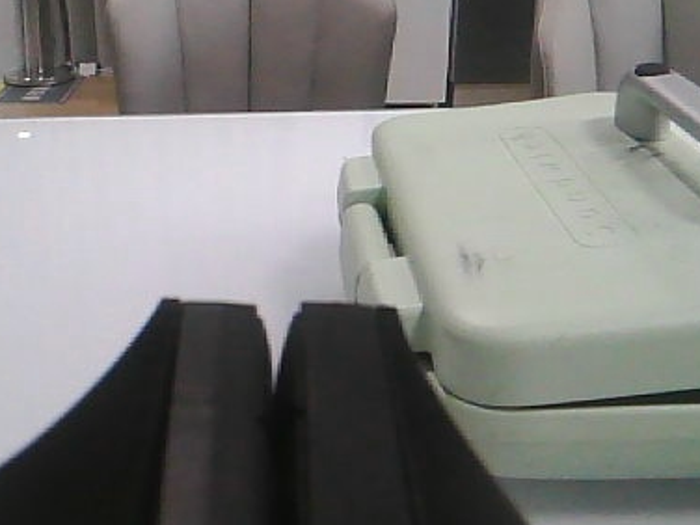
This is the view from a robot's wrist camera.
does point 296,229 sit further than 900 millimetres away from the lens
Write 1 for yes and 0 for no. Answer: 0
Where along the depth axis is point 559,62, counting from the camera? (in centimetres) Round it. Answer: 130 centimetres
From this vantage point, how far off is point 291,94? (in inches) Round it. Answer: 64 inches
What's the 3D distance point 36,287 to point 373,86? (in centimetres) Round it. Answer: 104 centimetres
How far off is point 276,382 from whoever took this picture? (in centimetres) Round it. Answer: 11 centimetres
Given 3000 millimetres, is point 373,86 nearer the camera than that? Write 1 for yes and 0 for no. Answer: 1
